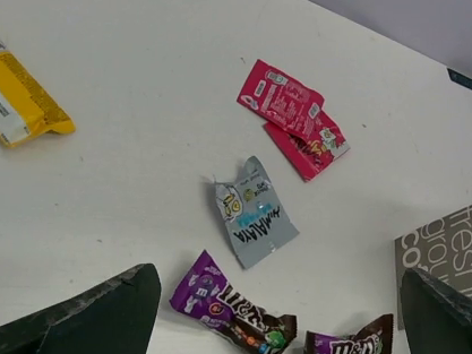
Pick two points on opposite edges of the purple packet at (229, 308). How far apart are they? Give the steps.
Physical span ~ 11.9 cm
Endpoints: (184, 276), (284, 348)
Span in the image = sqrt((284 - 184)**2 + (348 - 276)**2) = 123 px
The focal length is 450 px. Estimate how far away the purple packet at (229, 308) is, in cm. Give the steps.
Distance = focal length * physical span / span in the image = 450 * 11.9 / 123 = 43.5 cm
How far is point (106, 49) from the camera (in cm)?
46.6
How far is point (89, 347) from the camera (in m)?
0.102
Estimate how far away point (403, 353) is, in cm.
54.7
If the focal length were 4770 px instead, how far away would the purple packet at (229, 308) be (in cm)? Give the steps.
Distance = focal length * physical span / span in the image = 4770 * 11.9 / 123 = 461.5 cm
